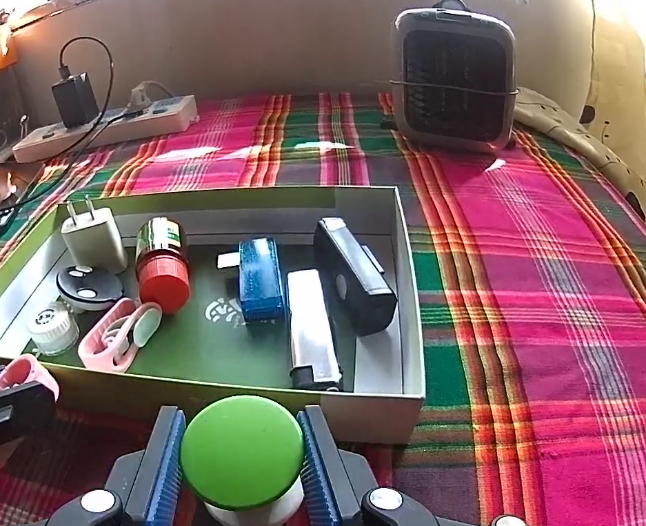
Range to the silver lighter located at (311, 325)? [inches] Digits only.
7.8
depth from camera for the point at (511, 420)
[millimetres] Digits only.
169
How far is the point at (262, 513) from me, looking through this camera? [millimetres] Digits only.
102
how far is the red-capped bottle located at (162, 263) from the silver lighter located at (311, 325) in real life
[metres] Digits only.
0.084
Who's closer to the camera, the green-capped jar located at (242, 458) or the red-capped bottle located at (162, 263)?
green-capped jar
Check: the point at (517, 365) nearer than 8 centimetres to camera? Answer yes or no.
No
